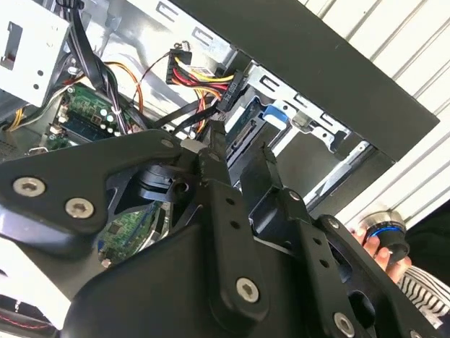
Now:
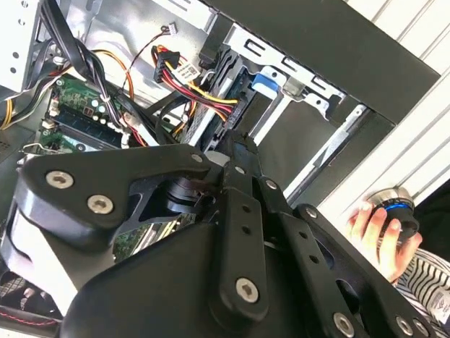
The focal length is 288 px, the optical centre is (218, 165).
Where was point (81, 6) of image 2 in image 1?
[101, 22]
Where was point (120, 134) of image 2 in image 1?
hidden
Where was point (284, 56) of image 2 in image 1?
[296, 93]
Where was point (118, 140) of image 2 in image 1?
hidden
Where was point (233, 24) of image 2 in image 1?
[251, 60]
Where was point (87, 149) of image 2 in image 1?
hidden
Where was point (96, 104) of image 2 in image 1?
[105, 113]
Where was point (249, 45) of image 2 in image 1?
[264, 80]
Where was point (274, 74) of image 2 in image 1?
[285, 107]
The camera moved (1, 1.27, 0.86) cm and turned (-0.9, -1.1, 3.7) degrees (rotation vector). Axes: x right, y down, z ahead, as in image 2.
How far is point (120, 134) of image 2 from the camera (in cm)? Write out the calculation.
In image 1: hidden, so can't triangulate
Estimated depth: about 34.9 cm
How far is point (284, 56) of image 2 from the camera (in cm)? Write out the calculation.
In image 1: (296, 93)
Lens distortion: small
Without the rotation = (296, 93) rotated by (0.9, 1.1, -3.7) degrees = (297, 83)
Parallax in y = 83 - 56 = 27 px
Pixels from centre = 83 - 165 = -82 px
Depth = (focal length * move down - pixels from centre * move ahead) / parallax = (288 * 1.27 - (-82) * 0.86) / 27 = (365.76 - (-70.52)) / 27 = 436.28 / 27 = 16.2 cm
